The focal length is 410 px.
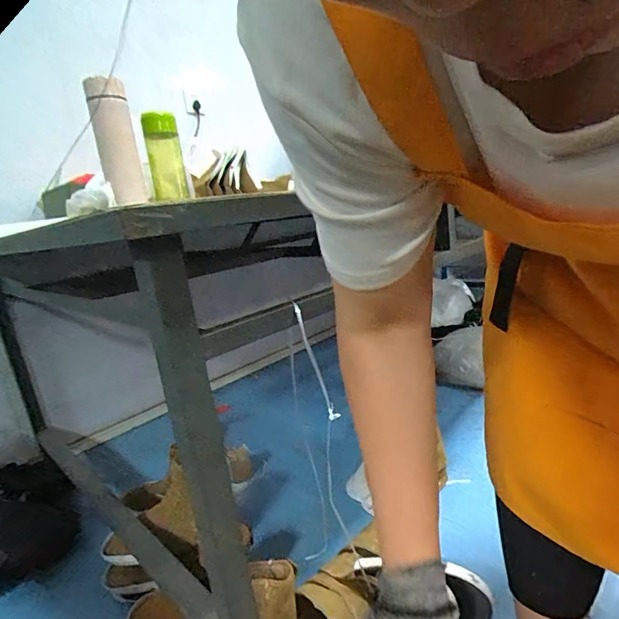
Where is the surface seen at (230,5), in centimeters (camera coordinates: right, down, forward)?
(-42.8, -164.1, 221.5)

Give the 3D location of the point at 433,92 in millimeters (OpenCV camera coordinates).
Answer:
(60, -105, 198)

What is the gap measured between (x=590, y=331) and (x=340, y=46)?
0.36m

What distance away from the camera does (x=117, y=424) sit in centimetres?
172.9

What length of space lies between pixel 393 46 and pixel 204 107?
6.463ft

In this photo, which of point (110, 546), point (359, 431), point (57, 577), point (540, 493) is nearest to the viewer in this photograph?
point (359, 431)

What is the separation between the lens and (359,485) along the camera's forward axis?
105.7cm

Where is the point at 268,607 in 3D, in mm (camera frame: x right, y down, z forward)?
(-64, 470, 648)

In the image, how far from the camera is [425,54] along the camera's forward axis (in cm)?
18.8

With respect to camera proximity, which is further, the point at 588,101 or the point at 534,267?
the point at 534,267

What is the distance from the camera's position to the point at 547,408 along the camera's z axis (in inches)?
16.99

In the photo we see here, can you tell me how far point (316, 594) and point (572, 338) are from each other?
565 mm

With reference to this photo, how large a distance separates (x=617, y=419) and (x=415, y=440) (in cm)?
20.7

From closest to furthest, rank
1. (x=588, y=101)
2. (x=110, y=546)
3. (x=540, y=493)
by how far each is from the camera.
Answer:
(x=588, y=101)
(x=540, y=493)
(x=110, y=546)

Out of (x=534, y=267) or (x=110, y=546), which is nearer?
(x=534, y=267)

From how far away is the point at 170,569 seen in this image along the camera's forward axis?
86.2 cm

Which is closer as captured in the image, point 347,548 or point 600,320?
point 600,320

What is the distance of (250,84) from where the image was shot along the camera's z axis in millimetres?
2196

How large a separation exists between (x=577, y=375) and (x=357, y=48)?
37.8 centimetres

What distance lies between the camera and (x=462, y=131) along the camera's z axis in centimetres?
20.6

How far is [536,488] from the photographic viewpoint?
0.46m

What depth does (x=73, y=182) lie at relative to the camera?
142.0cm

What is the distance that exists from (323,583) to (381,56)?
76.5cm
